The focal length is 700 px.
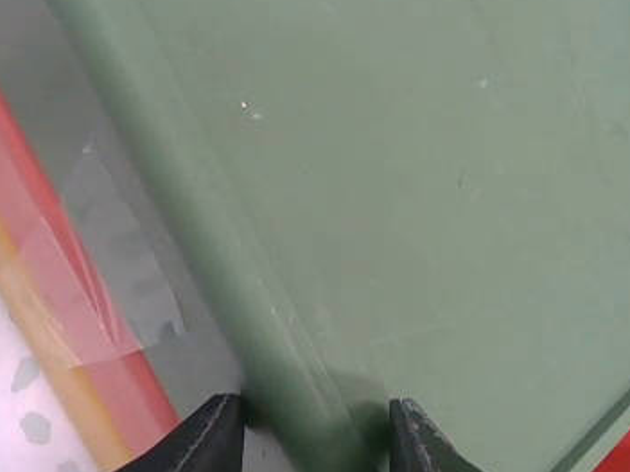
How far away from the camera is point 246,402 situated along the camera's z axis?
13.5 centimetres

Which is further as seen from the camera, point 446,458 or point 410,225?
point 410,225

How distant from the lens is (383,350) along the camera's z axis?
0.148 meters

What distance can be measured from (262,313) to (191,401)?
0.157ft

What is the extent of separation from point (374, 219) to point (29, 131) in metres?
0.085

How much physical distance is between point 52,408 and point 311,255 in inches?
8.75

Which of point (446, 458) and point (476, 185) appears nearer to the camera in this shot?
point (446, 458)

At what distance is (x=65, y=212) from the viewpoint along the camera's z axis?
0.584 feet

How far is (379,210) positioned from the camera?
15.4 cm

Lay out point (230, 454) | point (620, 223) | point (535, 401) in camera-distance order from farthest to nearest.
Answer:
point (620, 223)
point (535, 401)
point (230, 454)

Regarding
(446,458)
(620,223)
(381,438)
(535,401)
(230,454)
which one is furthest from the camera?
(620,223)

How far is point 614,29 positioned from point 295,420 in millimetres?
154

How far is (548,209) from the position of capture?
18.1cm

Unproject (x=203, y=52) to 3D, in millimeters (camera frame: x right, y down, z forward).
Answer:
(-21, -35, 140)

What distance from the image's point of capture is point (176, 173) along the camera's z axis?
0.125 m

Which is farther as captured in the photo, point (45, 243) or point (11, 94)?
point (45, 243)

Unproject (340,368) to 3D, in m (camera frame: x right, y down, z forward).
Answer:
(0.005, 0.027, 0.142)

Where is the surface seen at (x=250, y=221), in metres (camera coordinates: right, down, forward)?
(-0.012, -0.002, 0.136)

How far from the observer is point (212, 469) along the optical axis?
0.108 metres

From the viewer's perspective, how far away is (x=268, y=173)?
142 mm

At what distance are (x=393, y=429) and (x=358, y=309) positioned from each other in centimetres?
2.9

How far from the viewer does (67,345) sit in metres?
0.251
